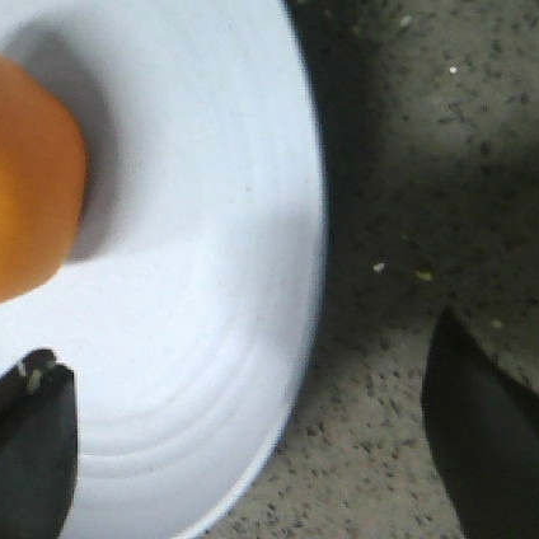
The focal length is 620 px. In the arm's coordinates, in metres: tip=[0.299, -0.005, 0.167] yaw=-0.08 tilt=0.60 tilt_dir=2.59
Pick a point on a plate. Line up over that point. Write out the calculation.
Plate: pixel (198, 245)
Going straight down, the gripper lands at: (315, 348)
Error right in the image: about -0.046 m
Error up in the image: about 0.018 m
Image right, in the arm's axes = (cos(yaw), sin(yaw)) = (cos(-0.08), sin(-0.08)) = (0.997, -0.080)
Image up, in the arm's axes = (-sin(yaw), cos(yaw)) = (0.080, 0.997)
Move = error right * image right + error up * image up = -0.046 * (0.997, -0.080) + 0.018 * (0.080, 0.997) = (-0.044, 0.022) m
New position = tip + move = (0.299, -0.005) + (-0.044, 0.022) = (0.255, 0.017) m
Distance to move = sqrt((-0.044)^2 + 0.022^2) = 0.049 m
Lined up before the move (within 0.02 m)? 0.049 >= 0.02, so no
